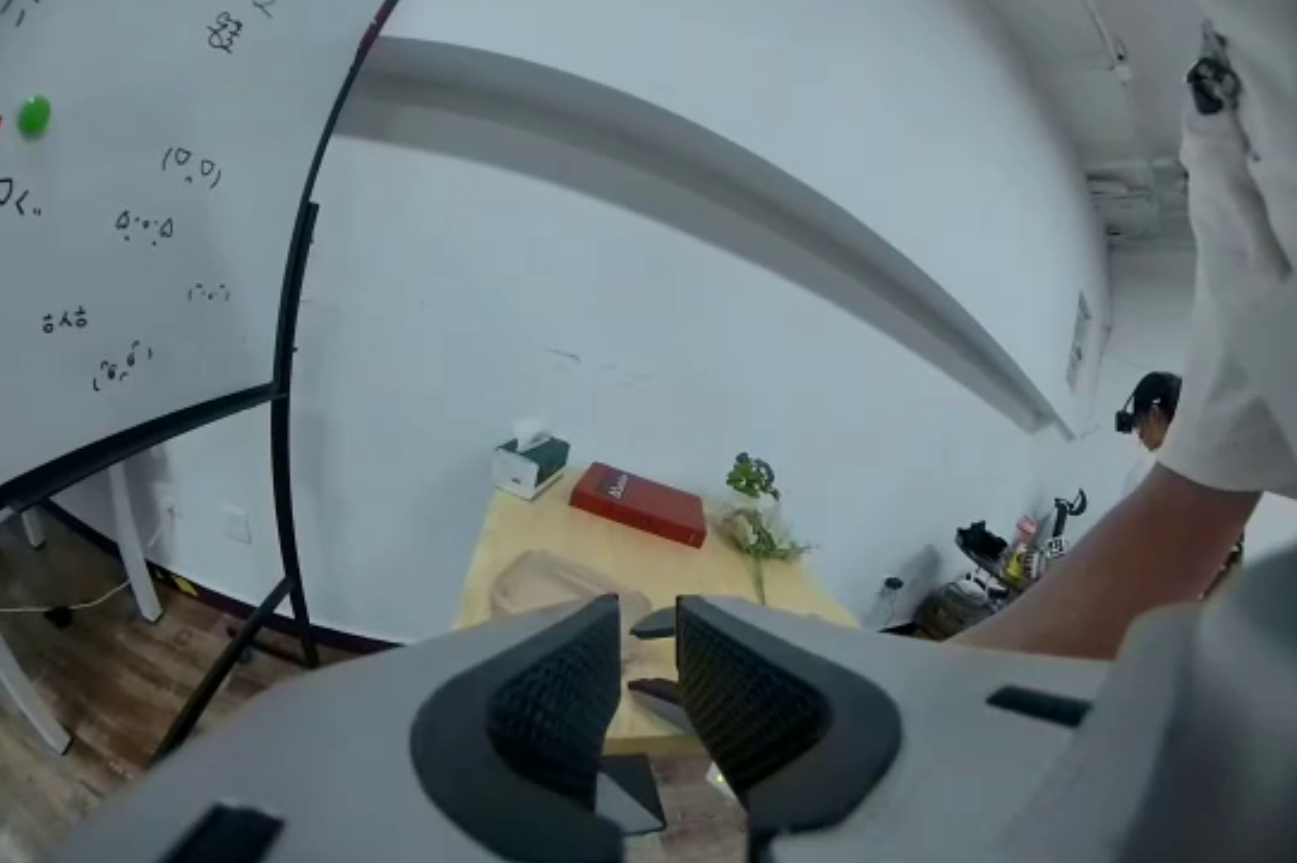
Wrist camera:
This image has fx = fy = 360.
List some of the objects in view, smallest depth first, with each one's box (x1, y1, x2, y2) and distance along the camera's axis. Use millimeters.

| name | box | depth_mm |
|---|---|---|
| tissue box | [491, 436, 568, 501] | 584 |
| red box | [568, 463, 707, 549] | 654 |
| green plant | [726, 453, 779, 501] | 771 |

